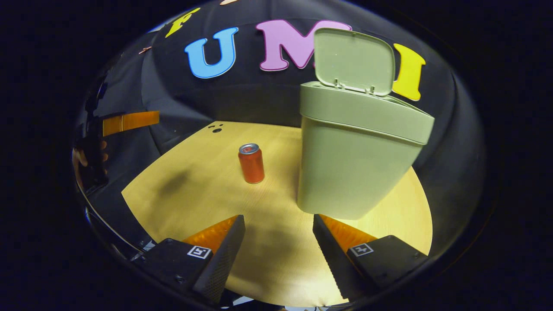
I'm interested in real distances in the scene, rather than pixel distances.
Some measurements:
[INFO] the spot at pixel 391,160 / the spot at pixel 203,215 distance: 423 millimetres
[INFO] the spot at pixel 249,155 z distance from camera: 341 millimetres
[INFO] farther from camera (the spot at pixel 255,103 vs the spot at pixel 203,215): the spot at pixel 255,103
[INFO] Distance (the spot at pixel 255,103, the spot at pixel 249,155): 407 millimetres
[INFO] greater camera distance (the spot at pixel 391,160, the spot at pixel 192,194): the spot at pixel 192,194
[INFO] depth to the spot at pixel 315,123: 162 millimetres
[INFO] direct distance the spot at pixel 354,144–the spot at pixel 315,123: 59 millimetres
